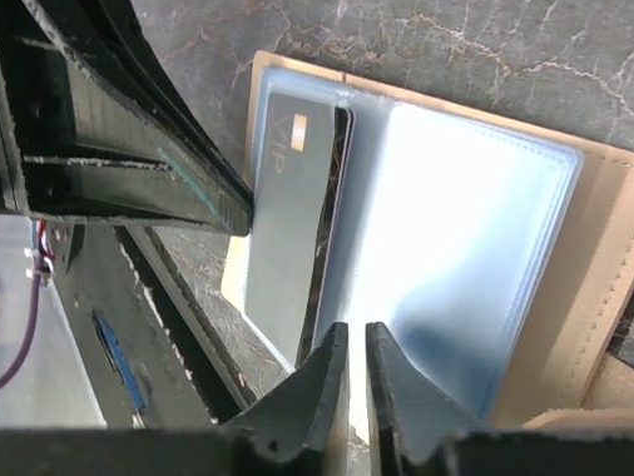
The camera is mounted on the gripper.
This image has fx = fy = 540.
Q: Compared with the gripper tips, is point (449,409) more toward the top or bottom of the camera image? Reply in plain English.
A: Point (449,409) is closer to the bottom edge than the gripper tips.
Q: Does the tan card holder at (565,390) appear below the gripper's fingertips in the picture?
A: Yes.
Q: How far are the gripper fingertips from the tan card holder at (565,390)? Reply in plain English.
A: Roughly 5.6 cm.
